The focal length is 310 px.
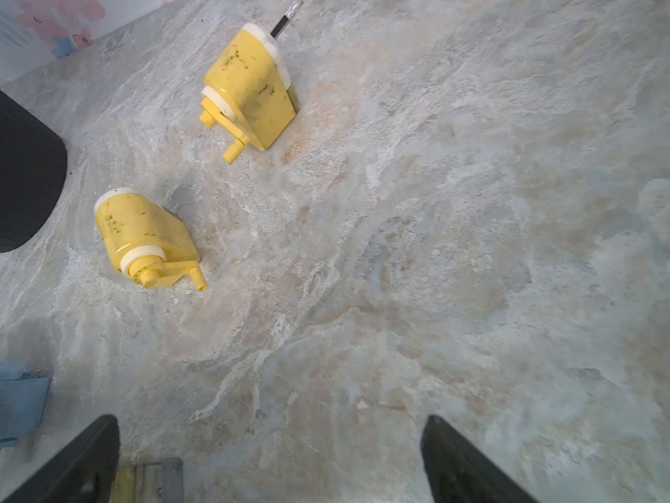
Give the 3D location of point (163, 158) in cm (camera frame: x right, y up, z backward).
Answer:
(-20.8, 10.5, -34.6)

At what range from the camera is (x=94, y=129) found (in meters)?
0.383

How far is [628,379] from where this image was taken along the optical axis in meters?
0.227

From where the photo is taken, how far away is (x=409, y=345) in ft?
0.817

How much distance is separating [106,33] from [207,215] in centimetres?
41.7

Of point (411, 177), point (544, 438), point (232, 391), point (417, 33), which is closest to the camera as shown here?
point (544, 438)

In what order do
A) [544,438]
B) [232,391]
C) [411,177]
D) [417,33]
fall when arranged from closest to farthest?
[544,438]
[232,391]
[411,177]
[417,33]

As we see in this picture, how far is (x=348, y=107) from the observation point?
1.043ft

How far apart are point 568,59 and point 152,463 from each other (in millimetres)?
470

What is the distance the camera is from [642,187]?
25.7 centimetres

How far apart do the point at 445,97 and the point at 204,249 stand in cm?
26.0

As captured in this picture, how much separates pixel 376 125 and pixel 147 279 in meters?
0.240

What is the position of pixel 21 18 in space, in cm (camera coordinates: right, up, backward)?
(-49.7, 34.8, -41.2)

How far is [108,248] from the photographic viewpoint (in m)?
0.224

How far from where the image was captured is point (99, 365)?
0.931 feet

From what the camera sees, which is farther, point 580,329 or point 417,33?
point 417,33

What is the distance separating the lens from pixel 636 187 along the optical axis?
257 mm

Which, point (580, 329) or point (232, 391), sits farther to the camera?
point (232, 391)

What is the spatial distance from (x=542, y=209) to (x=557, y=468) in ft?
0.518

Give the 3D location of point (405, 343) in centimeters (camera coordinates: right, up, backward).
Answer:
(5.0, -6.4, -25.0)

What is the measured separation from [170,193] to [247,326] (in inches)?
6.88

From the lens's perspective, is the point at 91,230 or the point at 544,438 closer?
the point at 544,438

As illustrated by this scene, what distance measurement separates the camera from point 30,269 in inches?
13.23
